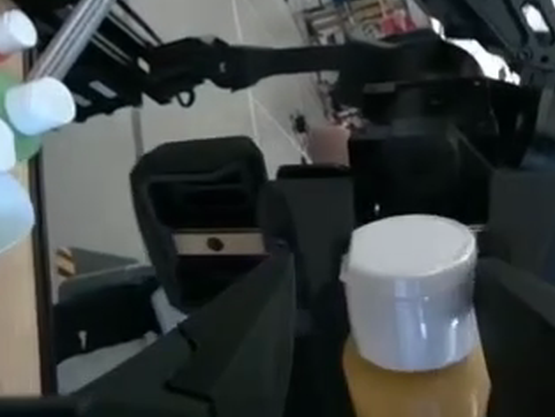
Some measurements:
Which half of the frame is the better place to drop a tool that must not touch the brown paint bottle @ (418, 377), left or right? Return JSON. Answer: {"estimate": "left"}
In a top-to-bottom list of what's in the photo, would the brown paint bottle @ (418, 377) be placed after the white cap @ (412, 251)? Return JSON. Answer: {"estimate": "yes"}
